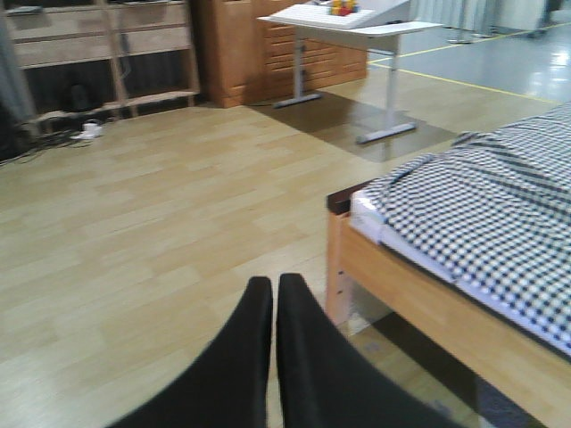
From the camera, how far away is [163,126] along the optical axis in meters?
3.160

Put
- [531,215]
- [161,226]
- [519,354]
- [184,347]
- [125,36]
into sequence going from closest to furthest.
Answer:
[519,354]
[531,215]
[184,347]
[161,226]
[125,36]

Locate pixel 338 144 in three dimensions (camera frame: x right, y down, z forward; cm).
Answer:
(38.2, -30.7, 275.6)

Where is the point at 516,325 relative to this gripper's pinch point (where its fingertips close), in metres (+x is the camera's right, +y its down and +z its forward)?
(0.430, 0.207, 0.686)

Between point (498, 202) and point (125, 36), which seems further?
point (125, 36)

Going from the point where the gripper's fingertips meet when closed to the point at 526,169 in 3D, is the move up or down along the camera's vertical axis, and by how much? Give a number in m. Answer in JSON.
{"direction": "up", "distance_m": 0.094}

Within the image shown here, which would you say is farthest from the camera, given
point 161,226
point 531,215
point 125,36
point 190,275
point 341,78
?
point 341,78

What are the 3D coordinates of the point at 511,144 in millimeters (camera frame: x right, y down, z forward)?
(714, -153, 1362)

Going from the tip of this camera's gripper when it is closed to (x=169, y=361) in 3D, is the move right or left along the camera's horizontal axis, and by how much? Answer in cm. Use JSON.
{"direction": "left", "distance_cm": 30.9}

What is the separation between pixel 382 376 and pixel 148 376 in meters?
1.309

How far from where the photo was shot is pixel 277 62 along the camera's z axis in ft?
11.995

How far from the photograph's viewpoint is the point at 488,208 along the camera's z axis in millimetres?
1020

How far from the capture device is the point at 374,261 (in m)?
1.116

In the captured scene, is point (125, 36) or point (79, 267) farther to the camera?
point (125, 36)

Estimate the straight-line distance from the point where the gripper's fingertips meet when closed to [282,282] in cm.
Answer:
1.0

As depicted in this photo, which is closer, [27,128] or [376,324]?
[376,324]

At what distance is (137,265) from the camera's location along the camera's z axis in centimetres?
169.0

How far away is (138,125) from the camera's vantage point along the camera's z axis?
10.489 feet

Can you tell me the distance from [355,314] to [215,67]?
2.531 m

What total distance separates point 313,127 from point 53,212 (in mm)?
1719

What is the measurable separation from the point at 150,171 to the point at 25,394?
4.720 ft

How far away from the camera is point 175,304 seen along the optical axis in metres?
1.488

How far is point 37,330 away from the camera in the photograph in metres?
1.405

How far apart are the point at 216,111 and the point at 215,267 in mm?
2043

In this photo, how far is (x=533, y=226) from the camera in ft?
3.101

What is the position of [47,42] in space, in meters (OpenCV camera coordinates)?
(-1.447, -0.957, 2.805)

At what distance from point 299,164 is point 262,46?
1445 mm
